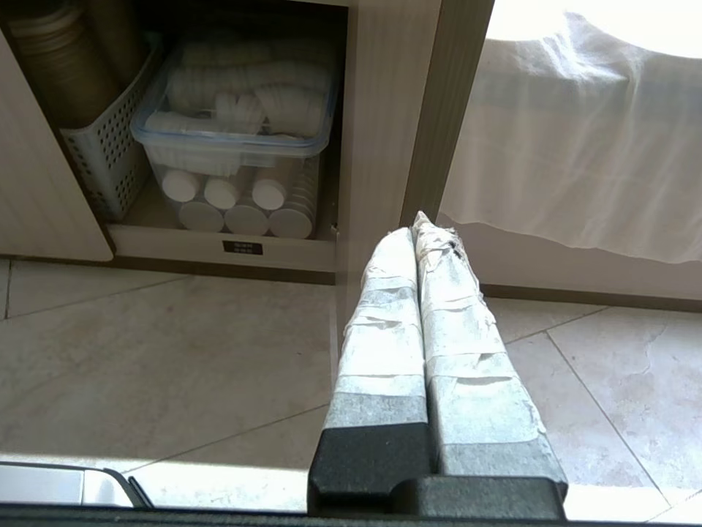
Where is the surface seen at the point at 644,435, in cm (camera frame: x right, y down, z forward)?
(49.6, 29.1, 76.2)

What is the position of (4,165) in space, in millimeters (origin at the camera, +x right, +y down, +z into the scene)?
(-511, -145, 720)

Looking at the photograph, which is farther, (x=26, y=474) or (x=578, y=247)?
(x=578, y=247)

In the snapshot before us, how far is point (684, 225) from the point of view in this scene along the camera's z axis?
72.1 cm

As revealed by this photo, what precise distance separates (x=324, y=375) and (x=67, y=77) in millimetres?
620

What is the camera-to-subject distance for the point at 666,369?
84.5 centimetres

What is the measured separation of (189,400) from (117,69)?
584 mm

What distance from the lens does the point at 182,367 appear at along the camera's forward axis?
31.86 inches

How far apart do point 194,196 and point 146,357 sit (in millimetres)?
286

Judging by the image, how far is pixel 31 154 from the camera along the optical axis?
702 mm

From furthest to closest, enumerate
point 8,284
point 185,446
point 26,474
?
point 8,284
point 185,446
point 26,474

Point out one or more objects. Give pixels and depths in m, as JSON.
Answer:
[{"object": "white cloth", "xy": [638, 161], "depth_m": 0.641}]

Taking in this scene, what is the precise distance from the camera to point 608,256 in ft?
2.647

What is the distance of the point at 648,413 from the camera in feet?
2.590

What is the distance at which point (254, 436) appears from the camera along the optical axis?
736 mm

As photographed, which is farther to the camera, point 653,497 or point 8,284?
point 8,284

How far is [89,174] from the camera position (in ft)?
2.691

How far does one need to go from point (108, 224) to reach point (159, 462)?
417mm
